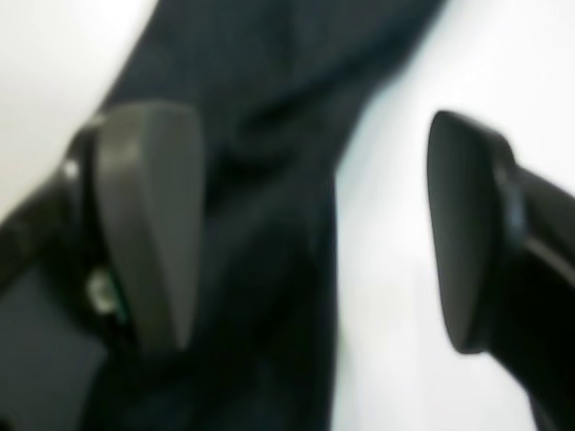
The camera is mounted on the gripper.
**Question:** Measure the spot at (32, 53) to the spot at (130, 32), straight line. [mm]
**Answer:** around 35mm

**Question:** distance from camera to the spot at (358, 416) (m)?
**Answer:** around 0.168m

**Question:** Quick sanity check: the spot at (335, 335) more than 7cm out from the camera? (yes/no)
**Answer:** yes

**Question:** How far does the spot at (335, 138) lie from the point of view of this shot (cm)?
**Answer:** around 16.8cm

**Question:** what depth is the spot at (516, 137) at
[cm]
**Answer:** around 16.8cm

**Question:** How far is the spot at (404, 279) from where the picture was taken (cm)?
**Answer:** around 17.0cm

